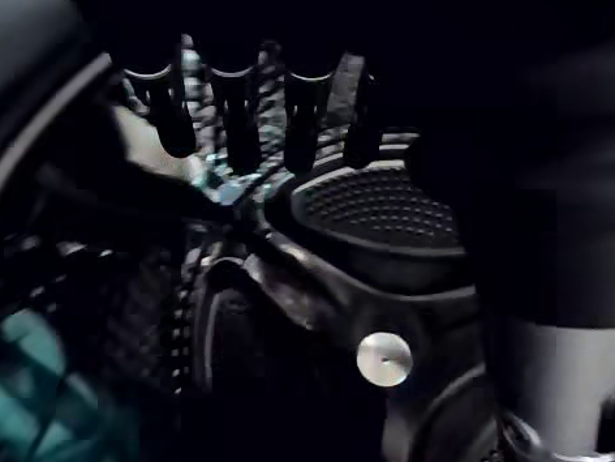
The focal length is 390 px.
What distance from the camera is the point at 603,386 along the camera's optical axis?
77mm

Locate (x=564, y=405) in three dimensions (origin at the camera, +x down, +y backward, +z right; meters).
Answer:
(0.037, -0.083, 0.054)

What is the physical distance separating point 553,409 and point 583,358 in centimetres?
1.7

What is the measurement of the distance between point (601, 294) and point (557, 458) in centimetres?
5.1

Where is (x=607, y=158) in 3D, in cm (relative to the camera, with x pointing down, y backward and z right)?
(-0.9, -4.9, 3.8)

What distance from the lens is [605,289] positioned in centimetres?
6.4

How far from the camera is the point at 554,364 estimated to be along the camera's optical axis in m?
0.077

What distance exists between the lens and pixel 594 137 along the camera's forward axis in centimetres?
4.8

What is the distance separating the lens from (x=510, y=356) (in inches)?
3.16

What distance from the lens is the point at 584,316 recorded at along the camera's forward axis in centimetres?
6.8

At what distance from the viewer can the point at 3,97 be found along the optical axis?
0.455ft

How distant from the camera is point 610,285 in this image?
63 millimetres
